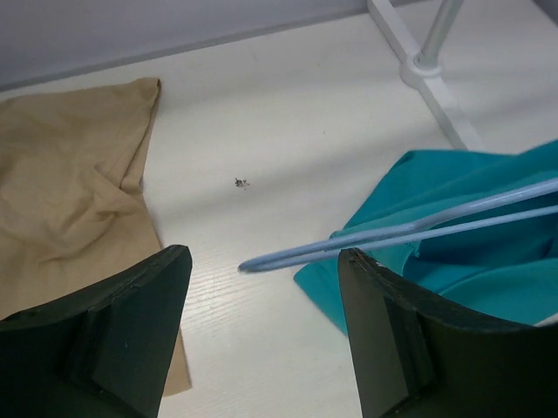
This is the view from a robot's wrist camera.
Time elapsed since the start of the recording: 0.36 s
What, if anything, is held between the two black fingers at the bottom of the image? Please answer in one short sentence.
Nothing is held between the two black fingers.
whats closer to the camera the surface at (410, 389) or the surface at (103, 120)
Closer: the surface at (410, 389)
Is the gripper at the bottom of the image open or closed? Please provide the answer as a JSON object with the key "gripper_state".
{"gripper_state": "open"}
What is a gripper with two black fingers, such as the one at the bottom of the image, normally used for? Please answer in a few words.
Grasping and moving objects.
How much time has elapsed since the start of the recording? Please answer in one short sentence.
The time elapsed since the start of the recording is 0.36 s.
